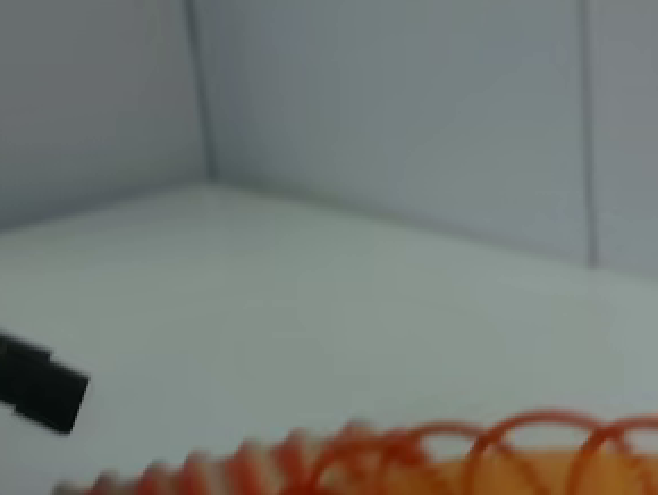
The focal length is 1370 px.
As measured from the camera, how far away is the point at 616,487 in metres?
0.41

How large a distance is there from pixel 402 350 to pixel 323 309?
3.47 inches

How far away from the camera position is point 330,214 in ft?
3.09

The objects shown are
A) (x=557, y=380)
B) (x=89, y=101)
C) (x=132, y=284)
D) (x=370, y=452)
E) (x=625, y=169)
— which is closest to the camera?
(x=370, y=452)

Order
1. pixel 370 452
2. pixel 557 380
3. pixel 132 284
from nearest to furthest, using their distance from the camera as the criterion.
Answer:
pixel 370 452 → pixel 557 380 → pixel 132 284

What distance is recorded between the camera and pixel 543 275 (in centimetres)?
76.2

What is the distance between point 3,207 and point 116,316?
275mm

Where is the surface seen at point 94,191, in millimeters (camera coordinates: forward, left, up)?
(1045, 179, 43)

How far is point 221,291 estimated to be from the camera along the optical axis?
79.9cm

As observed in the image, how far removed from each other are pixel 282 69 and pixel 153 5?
14.1cm

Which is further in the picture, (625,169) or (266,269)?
(266,269)

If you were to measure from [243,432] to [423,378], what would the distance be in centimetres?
9.1

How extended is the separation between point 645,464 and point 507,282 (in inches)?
13.96

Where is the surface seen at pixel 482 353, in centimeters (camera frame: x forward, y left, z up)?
(65.3, -7.3, -5.0)

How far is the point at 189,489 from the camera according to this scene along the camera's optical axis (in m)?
0.43

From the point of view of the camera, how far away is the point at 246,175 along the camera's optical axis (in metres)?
1.05

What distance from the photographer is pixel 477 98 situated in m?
0.80

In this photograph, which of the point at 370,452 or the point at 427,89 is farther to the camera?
the point at 427,89

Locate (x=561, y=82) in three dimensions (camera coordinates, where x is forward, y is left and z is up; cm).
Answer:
(74.3, -12.3, 8.7)

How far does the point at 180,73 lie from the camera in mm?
1064

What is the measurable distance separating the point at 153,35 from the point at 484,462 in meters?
0.69

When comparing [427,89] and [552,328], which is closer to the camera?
[552,328]

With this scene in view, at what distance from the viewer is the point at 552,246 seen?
785 mm
